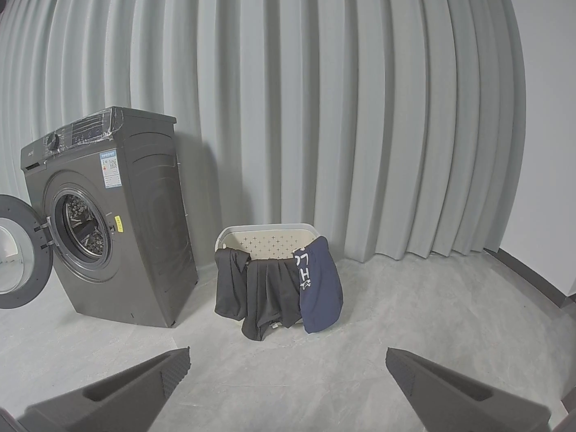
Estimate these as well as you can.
**Question:** Which side should I shove the dark grey washing machine at <107, 219> from, right or left, so it slides out of the frame across the more distant side edge?
**Answer:** left

**Question:** In a left-to-right mirrored copy of this picture, which half holds the dark grey washing machine at <107, 219>: left or right?
**Answer:** right

